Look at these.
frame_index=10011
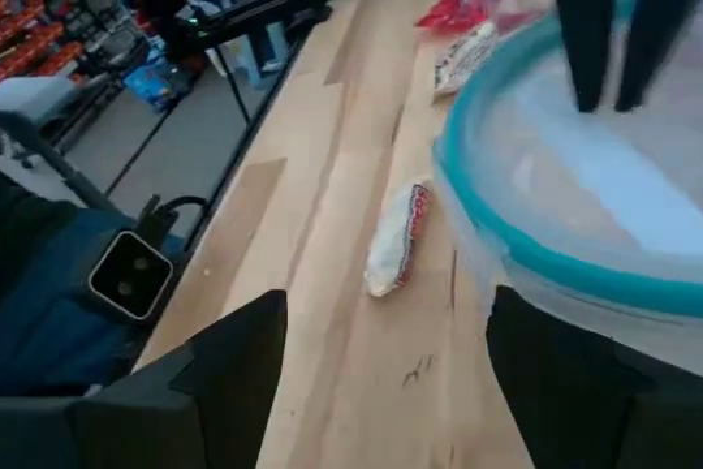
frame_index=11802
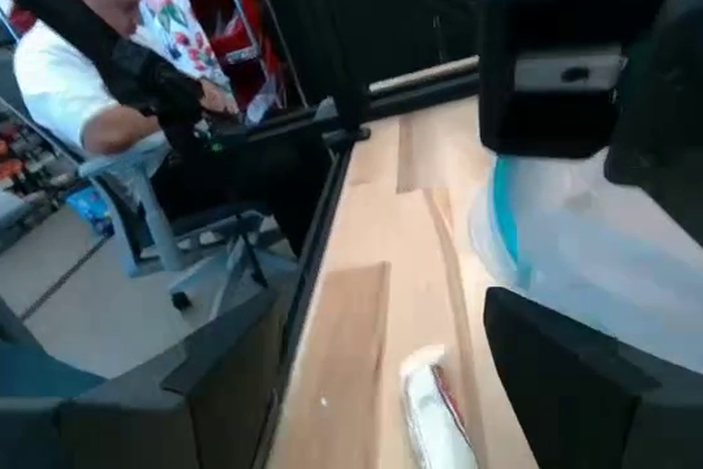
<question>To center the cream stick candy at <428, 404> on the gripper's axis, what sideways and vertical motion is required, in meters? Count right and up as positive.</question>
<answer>[0.022, -0.066]</answer>
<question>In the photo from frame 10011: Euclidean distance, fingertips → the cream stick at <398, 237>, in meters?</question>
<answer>0.111</answer>
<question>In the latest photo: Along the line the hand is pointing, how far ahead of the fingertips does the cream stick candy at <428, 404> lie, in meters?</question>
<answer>0.037</answer>
